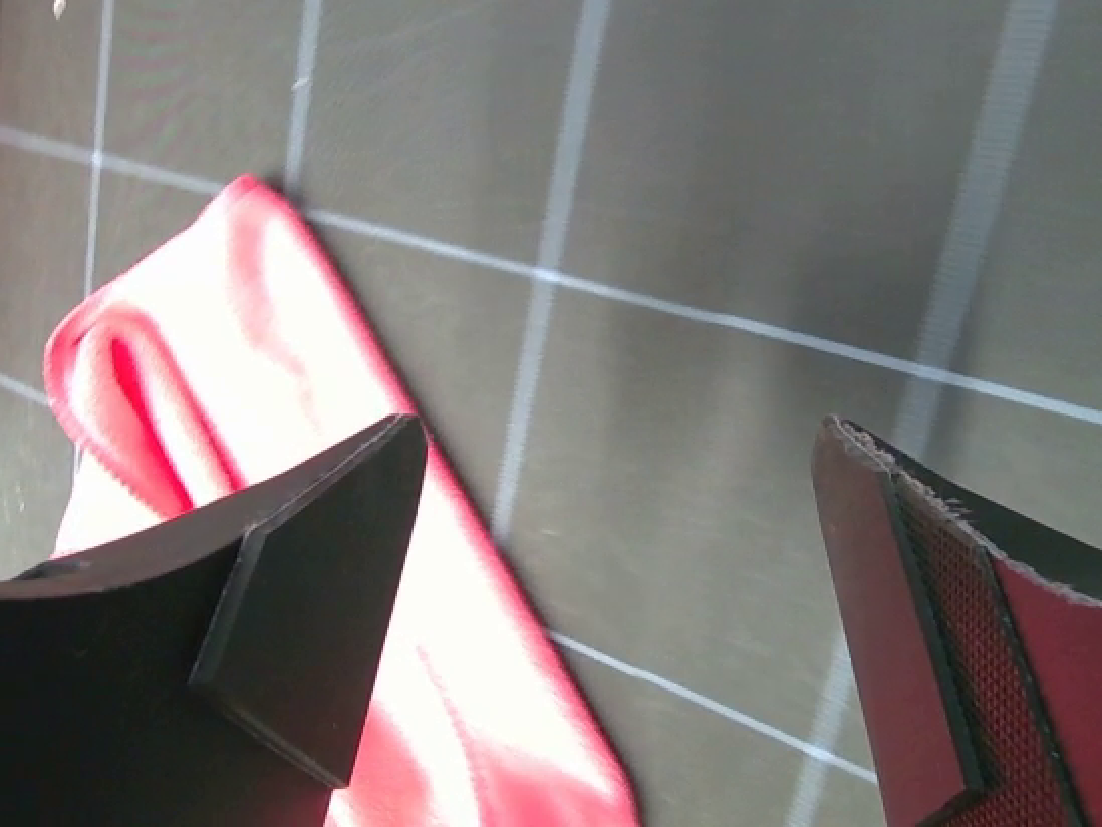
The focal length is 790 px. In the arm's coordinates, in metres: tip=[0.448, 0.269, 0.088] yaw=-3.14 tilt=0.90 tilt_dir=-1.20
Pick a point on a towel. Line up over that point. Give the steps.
Towel: at (227, 360)
Going straight down, the gripper lands at: (724, 400)
Error right in the image ~ -0.184 m
Error up in the image ~ 0.004 m
Image right, in the arm's axes = (cos(yaw), sin(yaw)) = (cos(-3.14), sin(-3.14)) = (-1.000, -0.002)
Image up, in the arm's axes = (-sin(yaw), cos(yaw)) = (0.002, -1.000)
Move = error right * image right + error up * image up = -0.184 * (-1.000, -0.002) + 0.004 * (0.002, -1.000) = (0.184, -0.004) m
New position = tip + move = (0.448, 0.269) + (0.184, -0.004) = (0.632, 0.265) m
Distance to move = sqrt(0.184**2 + (-0.004)**2) = 0.184 m
Lined up before the move (within 0.02 m)? 0.184 >= 0.02, so no
